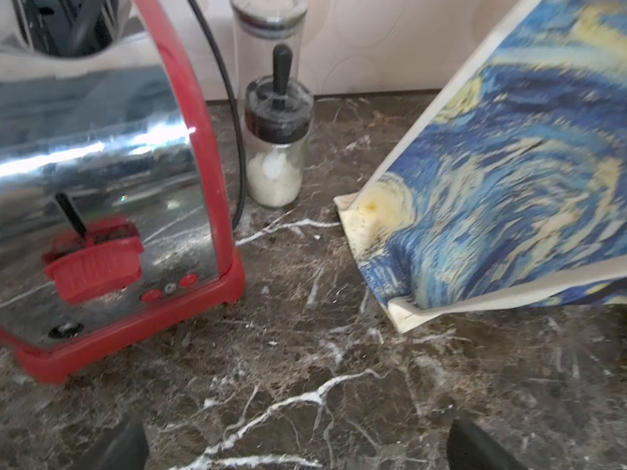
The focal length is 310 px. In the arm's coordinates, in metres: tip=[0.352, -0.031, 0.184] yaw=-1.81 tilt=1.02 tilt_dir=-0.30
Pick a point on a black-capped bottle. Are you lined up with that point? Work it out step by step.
Black-capped bottle: at (277, 140)
Where the gripper would land if lowered vertically: (275, 451)
Error right in the picture ≈ -0.010 m
Error up in the picture ≈ 0.225 m
Picture right, in the arm's axes = (cos(yaw), sin(yaw)) = (cos(-1.81), sin(-1.81)) = (-0.237, -0.972)
Picture up, in the arm's axes = (-sin(yaw), cos(yaw)) = (0.972, -0.237)
Move = error right × picture right + error up × picture up = -0.010 × (-0.237, -0.972) + 0.225 × (0.972, -0.237) = (0.221, -0.044) m
New position = tip + move = (0.352, -0.031) + (0.221, -0.044) = (0.573, -0.075) m
Length of the move = √(0.221² + (-0.044)²) = 0.225 m
Lined up (within 0.02 m)? 0.225 ≥ 0.02, so no
